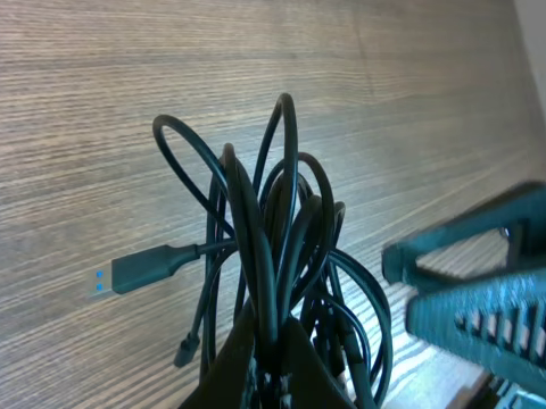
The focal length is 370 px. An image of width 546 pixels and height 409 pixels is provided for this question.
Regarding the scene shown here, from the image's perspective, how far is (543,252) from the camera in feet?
0.515

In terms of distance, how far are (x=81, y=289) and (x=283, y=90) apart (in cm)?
20.9

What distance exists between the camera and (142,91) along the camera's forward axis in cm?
23.5

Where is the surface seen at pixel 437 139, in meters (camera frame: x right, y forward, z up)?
(0.194, 0.436, 0.077)

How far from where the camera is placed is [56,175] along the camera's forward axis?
0.656 ft

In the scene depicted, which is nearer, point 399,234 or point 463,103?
point 399,234

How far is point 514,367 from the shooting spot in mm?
118

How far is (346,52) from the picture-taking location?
0.358 meters

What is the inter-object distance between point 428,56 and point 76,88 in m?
0.401

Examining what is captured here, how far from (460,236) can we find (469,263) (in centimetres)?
33.0

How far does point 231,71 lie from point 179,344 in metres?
0.195

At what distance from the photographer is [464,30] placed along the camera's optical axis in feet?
1.701

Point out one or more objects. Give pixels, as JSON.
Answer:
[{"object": "cables", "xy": [272, 227]}]

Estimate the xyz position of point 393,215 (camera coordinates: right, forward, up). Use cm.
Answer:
(11.9, 36.7, -1.1)

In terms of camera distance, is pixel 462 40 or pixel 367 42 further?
pixel 462 40

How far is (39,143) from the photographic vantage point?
197mm

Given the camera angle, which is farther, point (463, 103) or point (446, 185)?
point (463, 103)

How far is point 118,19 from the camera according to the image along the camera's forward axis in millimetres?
232
